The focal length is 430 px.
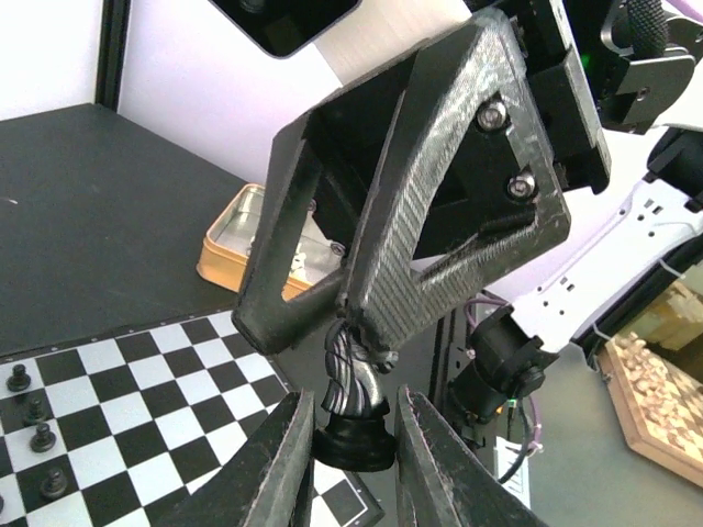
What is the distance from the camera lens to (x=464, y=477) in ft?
0.190

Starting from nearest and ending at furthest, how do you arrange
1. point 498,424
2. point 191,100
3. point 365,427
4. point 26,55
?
point 365,427 → point 498,424 → point 26,55 → point 191,100

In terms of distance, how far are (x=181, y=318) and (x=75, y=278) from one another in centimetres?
12.4

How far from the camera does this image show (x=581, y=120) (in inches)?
4.97

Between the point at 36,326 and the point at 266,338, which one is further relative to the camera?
the point at 36,326

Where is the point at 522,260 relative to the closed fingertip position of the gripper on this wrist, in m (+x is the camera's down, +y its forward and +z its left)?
(-0.035, 0.020, -0.045)

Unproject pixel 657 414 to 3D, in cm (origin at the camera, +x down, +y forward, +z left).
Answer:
(23.2, 66.8, -47.7)

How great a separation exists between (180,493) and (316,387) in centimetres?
17.9

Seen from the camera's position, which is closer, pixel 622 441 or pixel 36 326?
pixel 36 326

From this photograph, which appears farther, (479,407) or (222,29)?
(222,29)

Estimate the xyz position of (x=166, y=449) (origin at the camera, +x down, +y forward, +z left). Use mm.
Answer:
(149, 348, 152)

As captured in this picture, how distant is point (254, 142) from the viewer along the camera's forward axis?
2.578ft

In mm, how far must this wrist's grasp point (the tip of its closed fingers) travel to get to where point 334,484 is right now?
333

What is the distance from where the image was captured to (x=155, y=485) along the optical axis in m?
0.325

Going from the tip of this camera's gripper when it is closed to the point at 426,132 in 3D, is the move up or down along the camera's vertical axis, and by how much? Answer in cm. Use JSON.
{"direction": "up", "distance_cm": 6.2}

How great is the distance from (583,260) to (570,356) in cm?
40.9

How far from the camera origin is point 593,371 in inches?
29.87

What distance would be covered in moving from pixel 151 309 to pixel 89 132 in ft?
1.286

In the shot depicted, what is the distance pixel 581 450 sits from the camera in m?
0.583

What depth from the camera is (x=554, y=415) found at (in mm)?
617

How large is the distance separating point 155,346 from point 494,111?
403 millimetres

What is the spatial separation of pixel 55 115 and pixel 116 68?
0.503 feet

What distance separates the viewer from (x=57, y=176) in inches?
22.46

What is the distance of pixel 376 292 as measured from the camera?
84 millimetres

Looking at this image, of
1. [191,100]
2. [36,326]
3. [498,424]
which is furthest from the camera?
[191,100]

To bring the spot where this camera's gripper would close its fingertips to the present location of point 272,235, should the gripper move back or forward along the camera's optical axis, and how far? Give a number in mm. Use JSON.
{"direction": "forward", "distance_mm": 20}

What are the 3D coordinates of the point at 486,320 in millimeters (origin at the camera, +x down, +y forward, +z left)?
(62, 498, -153)
